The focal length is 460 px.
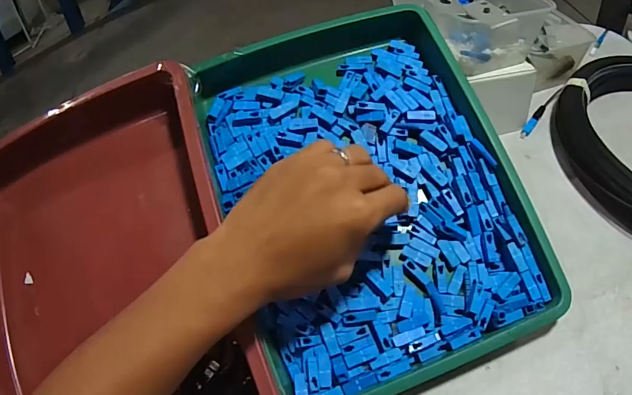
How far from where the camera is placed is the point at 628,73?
1.542 ft

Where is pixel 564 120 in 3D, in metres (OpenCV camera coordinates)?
(0.260, -0.092, 0.436)

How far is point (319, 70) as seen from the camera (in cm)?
42.2

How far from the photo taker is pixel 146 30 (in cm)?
246.7

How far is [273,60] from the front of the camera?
0.424m

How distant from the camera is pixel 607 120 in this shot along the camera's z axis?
48.1 cm

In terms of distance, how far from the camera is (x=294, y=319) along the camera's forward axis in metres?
0.330

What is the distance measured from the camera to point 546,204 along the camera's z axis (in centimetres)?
41.1

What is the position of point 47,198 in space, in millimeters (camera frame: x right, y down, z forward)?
(-261, -11, 388)

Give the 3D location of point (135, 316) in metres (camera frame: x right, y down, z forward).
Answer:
(-0.098, 0.058, 0.224)

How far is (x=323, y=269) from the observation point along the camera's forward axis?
10.50 inches

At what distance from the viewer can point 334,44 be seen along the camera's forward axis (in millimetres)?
417

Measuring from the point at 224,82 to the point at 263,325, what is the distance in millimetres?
229
